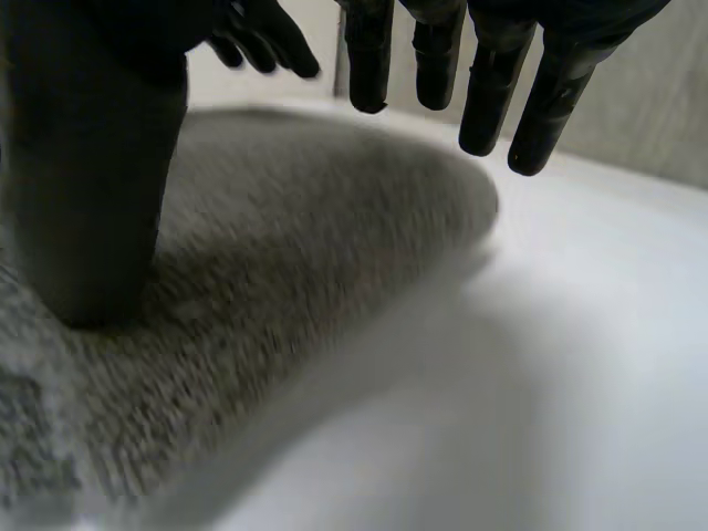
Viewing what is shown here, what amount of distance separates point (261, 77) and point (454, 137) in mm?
356

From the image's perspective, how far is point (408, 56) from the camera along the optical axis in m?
0.749

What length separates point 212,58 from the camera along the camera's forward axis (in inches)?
27.07

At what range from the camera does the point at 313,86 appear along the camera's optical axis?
838 mm

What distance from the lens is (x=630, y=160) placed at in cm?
54.9

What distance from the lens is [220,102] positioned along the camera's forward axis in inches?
28.23

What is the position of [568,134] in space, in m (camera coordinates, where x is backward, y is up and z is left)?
(-0.593, 0.175, -0.299)

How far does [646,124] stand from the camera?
0.528 metres

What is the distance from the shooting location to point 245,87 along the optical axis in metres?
0.744

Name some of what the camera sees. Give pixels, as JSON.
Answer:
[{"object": "towel", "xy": [310, 254]}]

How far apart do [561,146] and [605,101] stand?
75 mm

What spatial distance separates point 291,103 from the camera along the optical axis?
0.771 m

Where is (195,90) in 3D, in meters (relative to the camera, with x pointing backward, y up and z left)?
(-0.692, 0.274, 0.247)
